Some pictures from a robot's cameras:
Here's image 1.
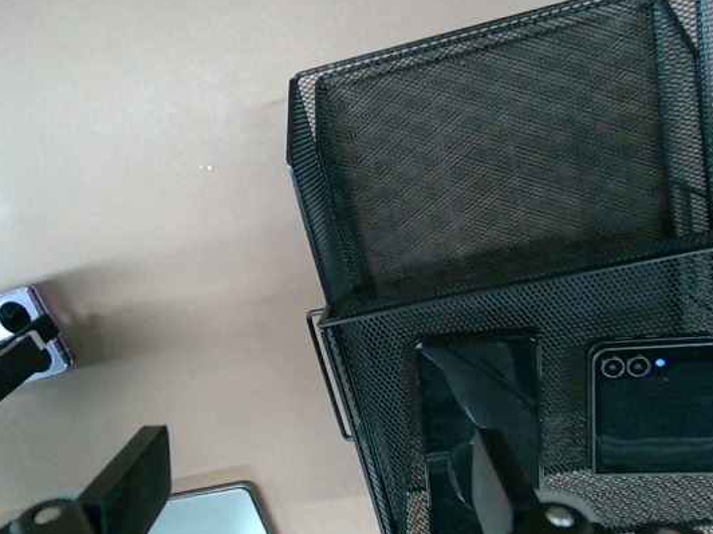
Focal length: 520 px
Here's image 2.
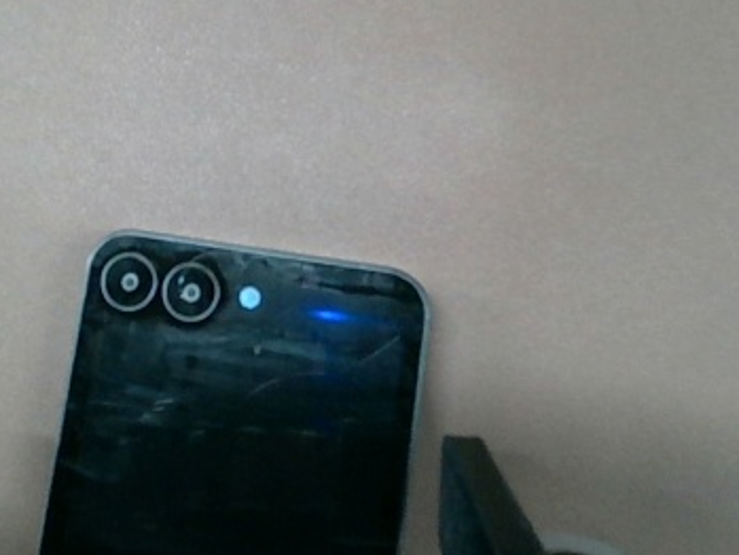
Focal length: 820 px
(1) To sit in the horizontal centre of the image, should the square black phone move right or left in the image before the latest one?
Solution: left
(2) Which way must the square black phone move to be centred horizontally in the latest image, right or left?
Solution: right
